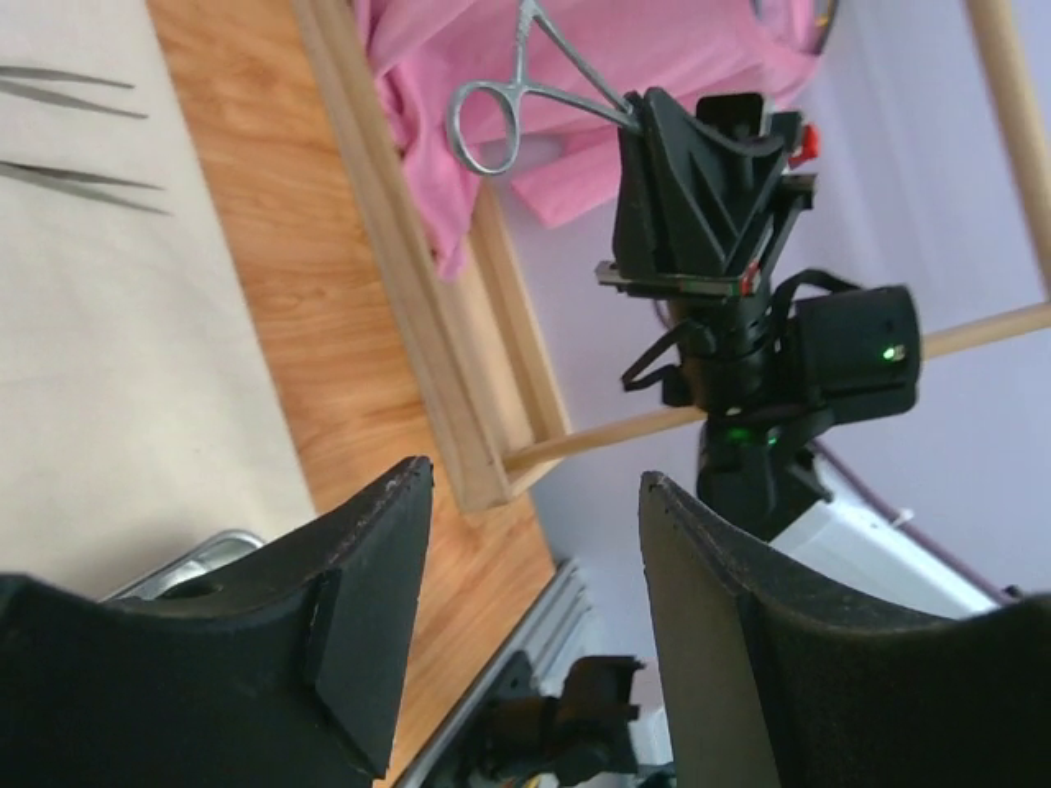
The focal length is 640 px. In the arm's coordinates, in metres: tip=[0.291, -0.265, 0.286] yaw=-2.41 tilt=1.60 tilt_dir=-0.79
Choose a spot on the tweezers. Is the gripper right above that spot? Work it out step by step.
Tweezers: at (27, 73)
Where the gripper would land: left of the picture
Offset right in the picture ≈ -0.127 m, ignoring height (the point only appears right of the landing spot because of the viewpoint)
Offset up in the picture ≈ 0.276 m
Picture right, in the arm's axes = (cos(yaw), sin(yaw)) = (cos(-2.41), sin(-2.41)) = (-0.744, -0.668)
Picture up, in the arm's axes = (-sin(yaw), cos(yaw)) = (0.668, -0.744)
Move = offset right × picture right + offset up × picture up = -0.127 × (-0.744, -0.668) + 0.276 × (0.668, -0.744) = (0.279, -0.121) m
Target = tip + move = (0.291, -0.265) + (0.279, -0.121) = (0.570, -0.386) m
Distance to move = √(0.279² + (-0.121)²) = 0.304 m
Lined up (within 0.02 m)? 0.304 ≥ 0.02, so no
